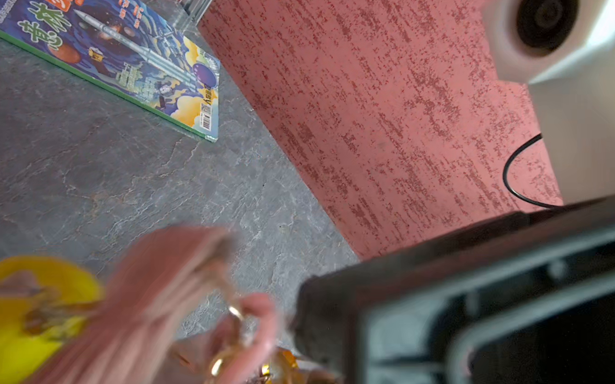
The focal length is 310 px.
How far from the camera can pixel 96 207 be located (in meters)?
0.342

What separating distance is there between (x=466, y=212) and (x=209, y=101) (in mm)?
511

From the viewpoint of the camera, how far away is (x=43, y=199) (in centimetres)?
31.4

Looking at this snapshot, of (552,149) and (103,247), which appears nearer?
(552,149)

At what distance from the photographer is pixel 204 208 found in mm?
437

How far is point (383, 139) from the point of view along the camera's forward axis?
2.033ft

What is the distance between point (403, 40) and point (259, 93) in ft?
1.057

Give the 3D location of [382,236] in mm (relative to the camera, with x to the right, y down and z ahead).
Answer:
(171, 95, 681)

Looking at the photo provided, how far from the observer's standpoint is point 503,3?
3.98 inches

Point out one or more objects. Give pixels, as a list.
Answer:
- translucent amber charm [282,373]
- strap [168,295]

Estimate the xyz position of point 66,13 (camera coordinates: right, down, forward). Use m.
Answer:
(-0.298, -0.208, 0.430)

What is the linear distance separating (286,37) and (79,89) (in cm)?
38.1

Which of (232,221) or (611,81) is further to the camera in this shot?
(232,221)

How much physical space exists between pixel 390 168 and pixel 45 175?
522 mm

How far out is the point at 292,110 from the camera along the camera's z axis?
0.688 meters

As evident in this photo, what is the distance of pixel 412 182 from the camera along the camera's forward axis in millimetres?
618

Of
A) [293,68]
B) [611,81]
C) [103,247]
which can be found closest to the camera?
[611,81]

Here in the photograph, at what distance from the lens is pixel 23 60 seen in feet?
1.216
